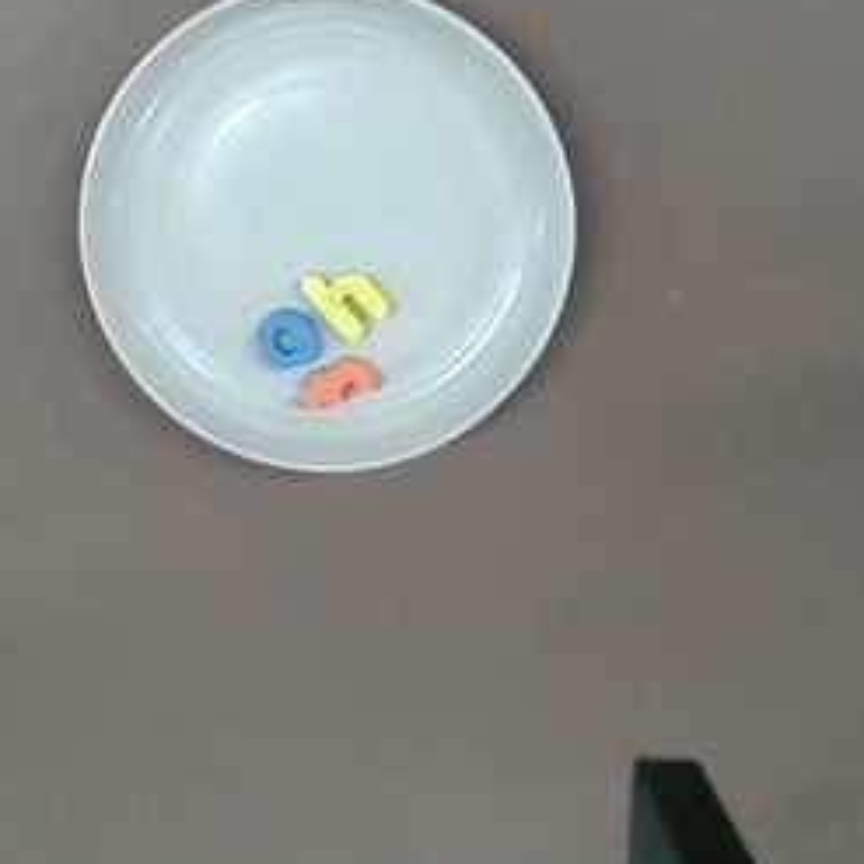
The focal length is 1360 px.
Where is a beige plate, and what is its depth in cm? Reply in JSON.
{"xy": [257, 152], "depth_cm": 55.6}
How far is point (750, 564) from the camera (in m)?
0.58
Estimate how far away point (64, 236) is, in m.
0.57
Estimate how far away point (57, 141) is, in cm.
56.4
